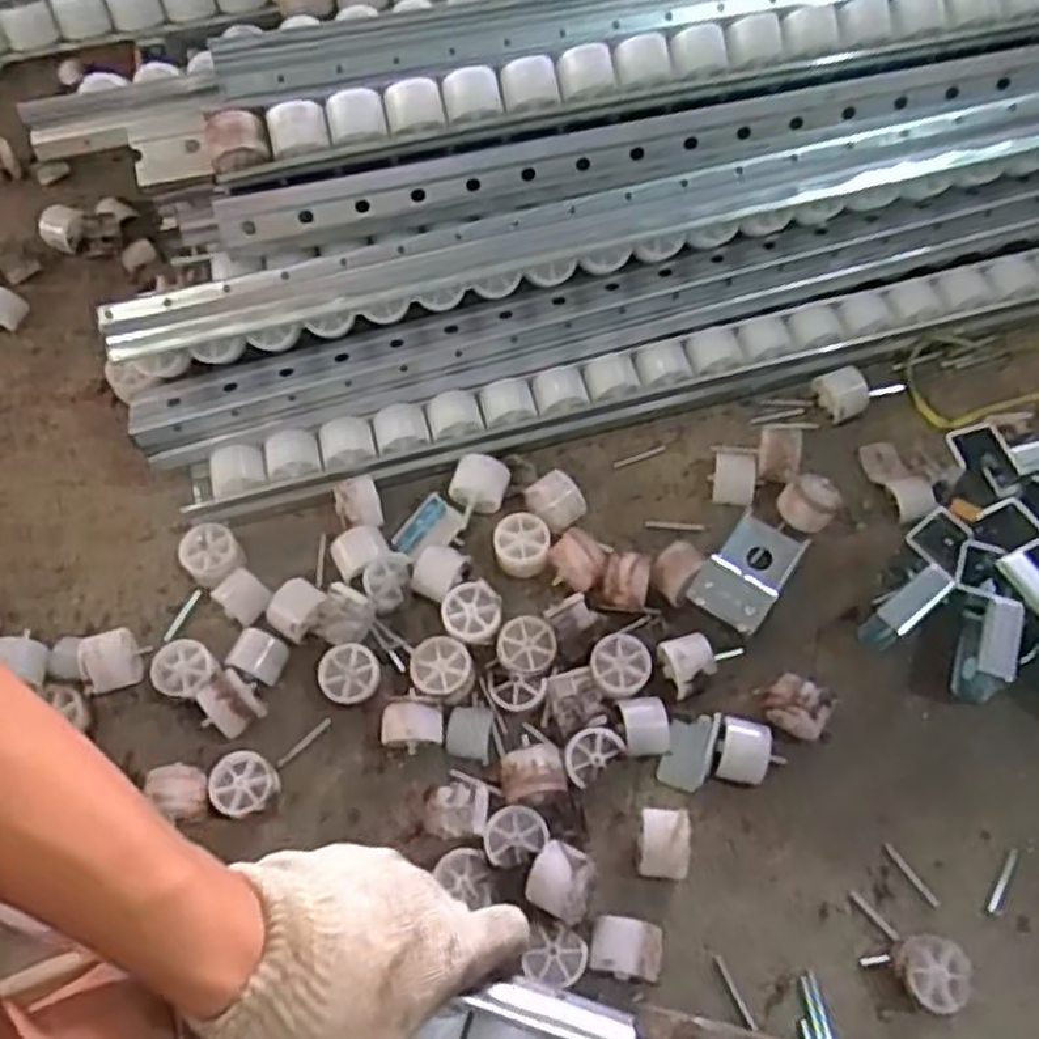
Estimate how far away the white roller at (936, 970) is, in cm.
47.3
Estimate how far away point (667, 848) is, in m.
0.488
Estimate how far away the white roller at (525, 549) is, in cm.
58.6
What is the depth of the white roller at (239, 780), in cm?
52.6
